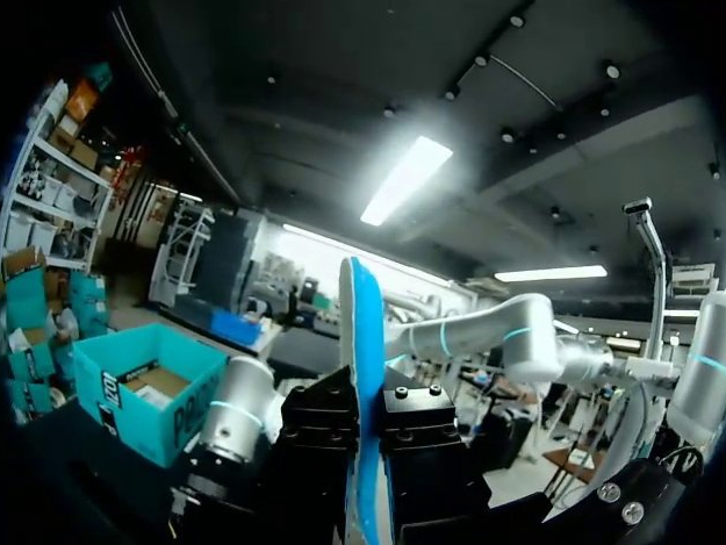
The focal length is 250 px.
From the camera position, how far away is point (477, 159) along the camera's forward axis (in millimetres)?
2075

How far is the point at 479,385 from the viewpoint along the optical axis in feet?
6.334

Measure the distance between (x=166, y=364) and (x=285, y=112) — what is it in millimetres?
2565

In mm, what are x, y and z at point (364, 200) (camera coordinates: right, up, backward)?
(16, 1078, -3570)

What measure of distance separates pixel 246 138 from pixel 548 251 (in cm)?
459.5

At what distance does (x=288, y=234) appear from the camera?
454.2 centimetres

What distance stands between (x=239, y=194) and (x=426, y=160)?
11.329 feet

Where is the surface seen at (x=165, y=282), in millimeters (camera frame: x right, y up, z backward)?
(-3363, -151, -3177)

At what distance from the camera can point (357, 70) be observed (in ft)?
4.938

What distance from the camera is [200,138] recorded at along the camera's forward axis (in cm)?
242.9

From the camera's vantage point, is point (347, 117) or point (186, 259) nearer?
point (347, 117)

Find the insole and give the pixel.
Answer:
[360, 343]

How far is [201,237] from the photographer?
11.211ft

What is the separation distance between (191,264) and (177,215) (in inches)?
36.51

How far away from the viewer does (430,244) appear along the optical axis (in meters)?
4.600

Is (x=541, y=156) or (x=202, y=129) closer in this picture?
(x=541, y=156)

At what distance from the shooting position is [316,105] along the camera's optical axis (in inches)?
78.42

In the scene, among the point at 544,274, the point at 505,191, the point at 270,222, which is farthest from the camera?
the point at 270,222
